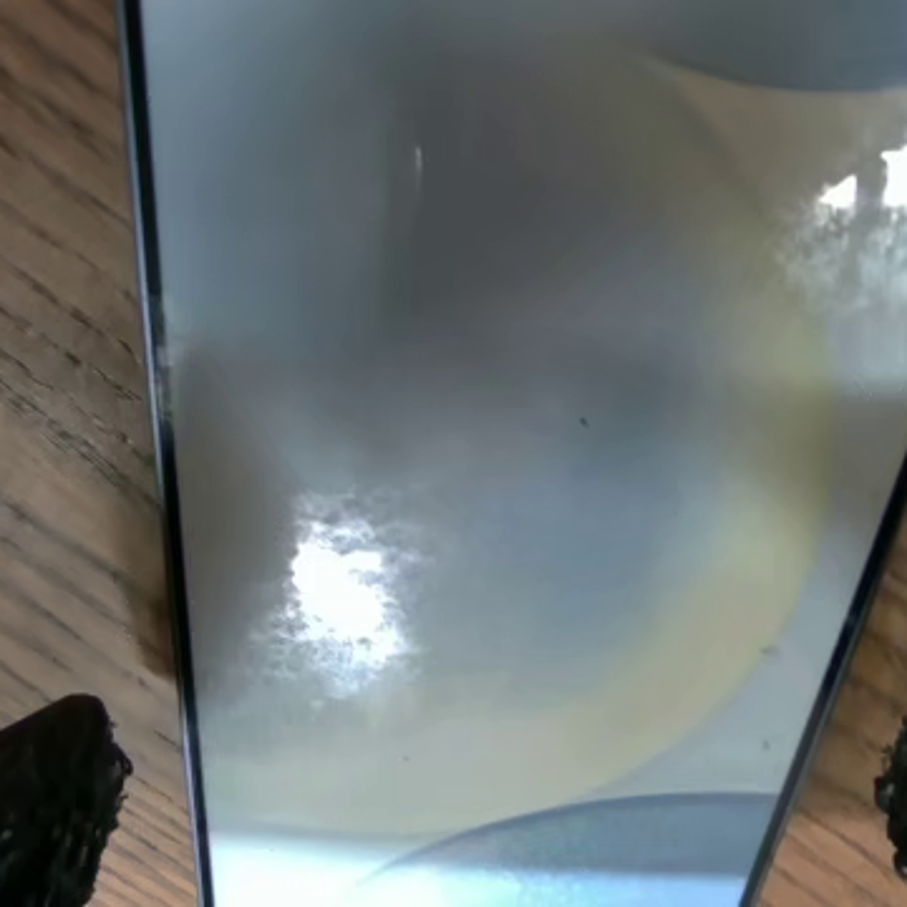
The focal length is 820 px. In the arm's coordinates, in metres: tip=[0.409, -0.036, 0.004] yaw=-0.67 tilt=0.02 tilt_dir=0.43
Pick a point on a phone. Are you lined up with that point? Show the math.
Phone: pixel (575, 243)
Where the gripper would land: (510, 732)
Offset right in the picture ≈ 0.005 m
Offset up in the picture ≈ 0.056 m
Picture right, in the arm's axes = (cos(yaw), sin(yaw)) = (cos(-0.67), sin(-0.67)) = (0.784, -0.621)
Picture up, in the arm's axes = (-sin(yaw), cos(yaw)) = (0.621, 0.784)
Move = offset right * picture right + offset up * picture up = 0.005 * (0.784, -0.621) + 0.056 * (0.621, 0.784) = (0.039, 0.041) m
New position = tip + move = (0.409, -0.036) + (0.039, 0.041) = (0.448, 0.005) m
Distance to move = sqrt(0.039^2 + 0.041^2) = 0.057 m
Lined up (within 0.02 m)? 0.057 >= 0.02, so no
